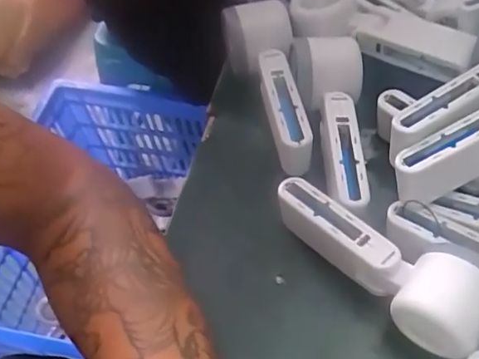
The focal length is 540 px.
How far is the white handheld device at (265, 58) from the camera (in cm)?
44.4
